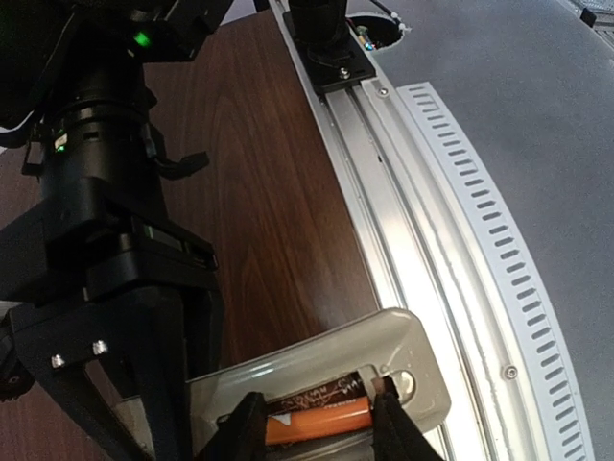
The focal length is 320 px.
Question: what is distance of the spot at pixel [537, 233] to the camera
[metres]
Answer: 0.220

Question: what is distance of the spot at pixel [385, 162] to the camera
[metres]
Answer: 0.272

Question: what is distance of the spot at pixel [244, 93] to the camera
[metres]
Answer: 0.335

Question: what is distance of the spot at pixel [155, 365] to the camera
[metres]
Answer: 0.080

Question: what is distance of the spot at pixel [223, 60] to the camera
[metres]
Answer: 0.373

